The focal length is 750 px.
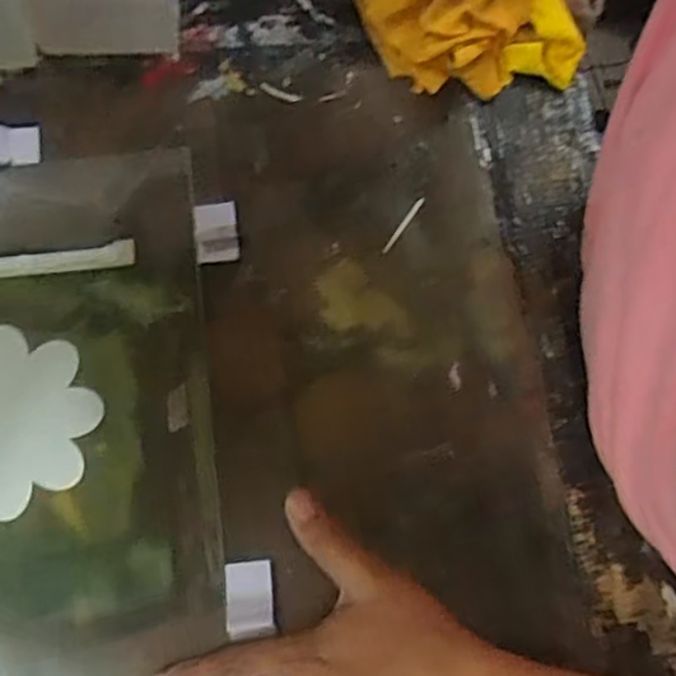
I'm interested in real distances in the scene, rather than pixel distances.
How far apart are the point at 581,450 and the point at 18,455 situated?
13.67 inches

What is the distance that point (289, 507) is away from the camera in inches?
16.46

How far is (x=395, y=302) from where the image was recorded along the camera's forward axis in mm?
612

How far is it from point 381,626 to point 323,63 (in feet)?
1.224

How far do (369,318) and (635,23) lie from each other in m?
0.365

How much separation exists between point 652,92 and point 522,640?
16.26 inches

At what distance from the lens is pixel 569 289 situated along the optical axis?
49.1cm

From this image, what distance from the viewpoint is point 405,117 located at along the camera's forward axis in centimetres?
52.5

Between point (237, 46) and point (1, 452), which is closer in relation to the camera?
point (1, 452)

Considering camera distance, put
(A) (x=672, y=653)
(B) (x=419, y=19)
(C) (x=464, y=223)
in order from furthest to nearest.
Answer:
(C) (x=464, y=223) > (B) (x=419, y=19) > (A) (x=672, y=653)

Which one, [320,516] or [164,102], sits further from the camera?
[164,102]

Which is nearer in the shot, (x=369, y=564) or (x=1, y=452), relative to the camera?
(x=369, y=564)

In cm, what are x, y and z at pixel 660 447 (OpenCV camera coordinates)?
(15.5, 5.3, 35.9)

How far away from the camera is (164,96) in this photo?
0.519 meters

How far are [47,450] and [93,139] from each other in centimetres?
21.0

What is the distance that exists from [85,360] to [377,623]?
0.237 m

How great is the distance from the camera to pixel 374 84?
1.733 feet

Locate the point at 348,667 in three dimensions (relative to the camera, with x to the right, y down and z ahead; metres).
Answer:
(0.005, 0.172, 0.389)

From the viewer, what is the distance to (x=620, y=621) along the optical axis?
0.447m

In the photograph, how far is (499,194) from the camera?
51.1cm

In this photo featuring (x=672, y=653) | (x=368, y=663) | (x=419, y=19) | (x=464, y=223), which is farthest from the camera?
(x=464, y=223)

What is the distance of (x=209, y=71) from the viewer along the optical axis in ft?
1.720

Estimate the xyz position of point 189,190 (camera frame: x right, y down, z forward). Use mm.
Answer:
(-102, -102, 516)
